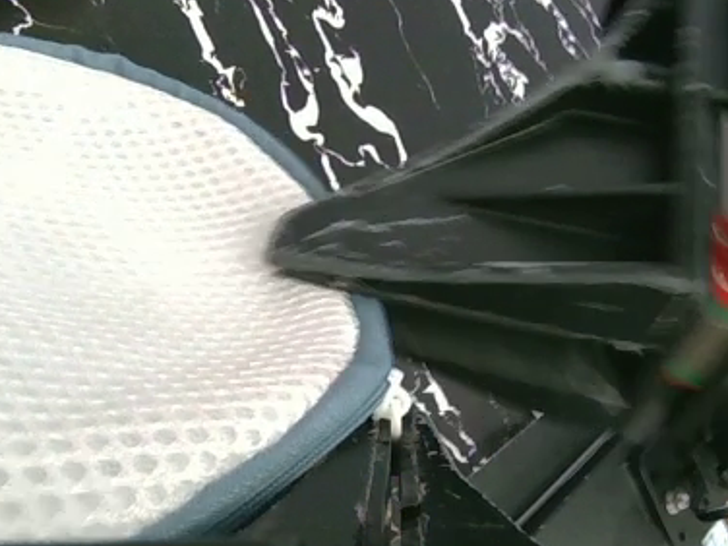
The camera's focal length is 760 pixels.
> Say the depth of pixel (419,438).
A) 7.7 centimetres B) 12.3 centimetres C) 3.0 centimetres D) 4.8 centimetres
B) 12.3 centimetres
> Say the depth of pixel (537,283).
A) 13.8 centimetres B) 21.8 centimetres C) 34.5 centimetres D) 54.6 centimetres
A) 13.8 centimetres
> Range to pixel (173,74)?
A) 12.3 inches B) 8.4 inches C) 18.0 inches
A) 12.3 inches
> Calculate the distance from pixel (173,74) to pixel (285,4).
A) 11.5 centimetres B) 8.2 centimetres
B) 8.2 centimetres
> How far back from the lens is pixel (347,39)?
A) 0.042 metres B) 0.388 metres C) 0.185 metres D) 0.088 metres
B) 0.388 metres
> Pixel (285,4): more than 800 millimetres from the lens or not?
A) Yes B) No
B) No
